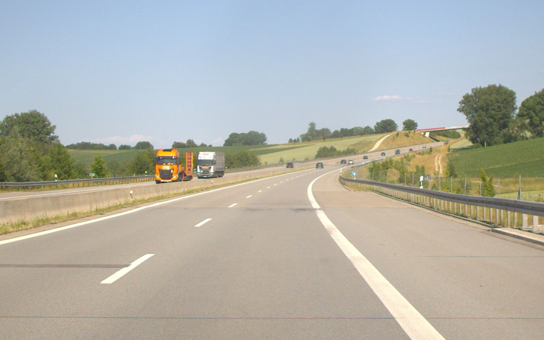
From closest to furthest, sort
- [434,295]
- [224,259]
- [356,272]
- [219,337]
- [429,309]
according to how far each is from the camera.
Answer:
[219,337] < [429,309] < [434,295] < [356,272] < [224,259]

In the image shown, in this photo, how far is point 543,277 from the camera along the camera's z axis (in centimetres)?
1769

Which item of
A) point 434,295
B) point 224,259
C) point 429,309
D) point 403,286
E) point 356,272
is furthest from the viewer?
point 224,259

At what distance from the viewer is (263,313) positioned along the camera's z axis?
13375 millimetres

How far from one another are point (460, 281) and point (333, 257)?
5.31m

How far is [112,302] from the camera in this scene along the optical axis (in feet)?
46.7

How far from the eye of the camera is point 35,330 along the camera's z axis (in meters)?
11.8

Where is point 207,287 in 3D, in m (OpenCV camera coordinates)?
(-0.85, 1.53, 16.24)

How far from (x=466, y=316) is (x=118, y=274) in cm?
663

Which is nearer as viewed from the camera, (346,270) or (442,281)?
(442,281)

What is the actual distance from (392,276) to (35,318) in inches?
259

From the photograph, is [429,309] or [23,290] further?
[23,290]

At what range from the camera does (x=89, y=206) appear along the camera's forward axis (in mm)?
42977

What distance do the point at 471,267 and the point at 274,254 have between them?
4420 millimetres

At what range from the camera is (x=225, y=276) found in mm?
17682

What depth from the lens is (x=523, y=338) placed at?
11294mm

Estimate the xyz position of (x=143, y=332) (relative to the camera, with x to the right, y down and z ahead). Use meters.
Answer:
(-1.22, 1.53, 11.66)

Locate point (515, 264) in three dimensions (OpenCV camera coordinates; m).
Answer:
(4.03, 1.55, 20.37)

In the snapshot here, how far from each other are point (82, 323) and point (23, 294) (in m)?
2.97

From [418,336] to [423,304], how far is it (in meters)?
2.65

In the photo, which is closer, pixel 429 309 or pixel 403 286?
pixel 429 309

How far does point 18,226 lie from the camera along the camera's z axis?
3072 cm

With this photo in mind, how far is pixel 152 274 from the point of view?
18.1 meters
